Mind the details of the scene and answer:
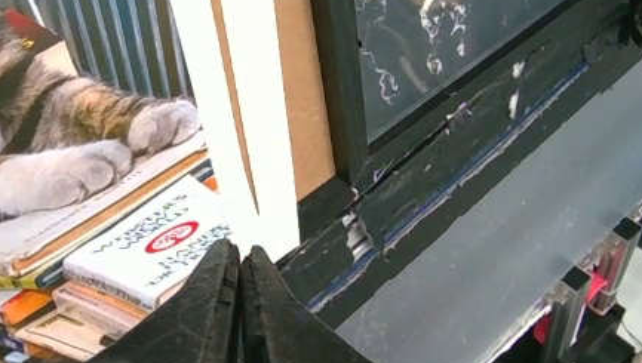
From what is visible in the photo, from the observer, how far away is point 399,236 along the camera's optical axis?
48.9cm

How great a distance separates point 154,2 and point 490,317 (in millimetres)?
652

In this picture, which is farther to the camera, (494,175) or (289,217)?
(494,175)

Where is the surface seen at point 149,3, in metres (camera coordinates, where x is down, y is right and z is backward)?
(-0.066, -0.064, -0.233)

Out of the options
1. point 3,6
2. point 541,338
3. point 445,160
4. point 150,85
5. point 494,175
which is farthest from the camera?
point 541,338

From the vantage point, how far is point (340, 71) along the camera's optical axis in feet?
1.028

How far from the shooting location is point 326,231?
16.57 inches

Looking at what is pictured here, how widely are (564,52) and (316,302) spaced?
0.862 feet

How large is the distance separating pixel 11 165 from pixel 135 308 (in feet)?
0.393

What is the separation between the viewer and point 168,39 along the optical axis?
0.812ft

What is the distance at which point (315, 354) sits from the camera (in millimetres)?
83

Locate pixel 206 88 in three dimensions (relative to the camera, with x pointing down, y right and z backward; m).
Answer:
(-0.041, -0.050, -0.276)

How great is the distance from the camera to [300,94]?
321mm

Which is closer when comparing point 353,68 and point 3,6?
point 3,6

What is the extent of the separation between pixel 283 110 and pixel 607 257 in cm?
78.7

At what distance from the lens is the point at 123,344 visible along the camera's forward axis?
0.083 metres

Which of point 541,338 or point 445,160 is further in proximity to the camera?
point 541,338

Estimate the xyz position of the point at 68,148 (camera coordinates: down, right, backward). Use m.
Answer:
(-0.013, -0.100, -0.244)

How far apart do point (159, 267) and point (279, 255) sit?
0.091 metres

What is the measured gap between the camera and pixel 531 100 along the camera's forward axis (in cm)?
51.1

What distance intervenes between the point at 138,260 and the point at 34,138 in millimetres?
95

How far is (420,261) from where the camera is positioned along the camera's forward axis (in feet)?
1.793

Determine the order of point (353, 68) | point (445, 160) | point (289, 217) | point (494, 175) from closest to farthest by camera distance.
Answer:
point (353, 68)
point (289, 217)
point (445, 160)
point (494, 175)
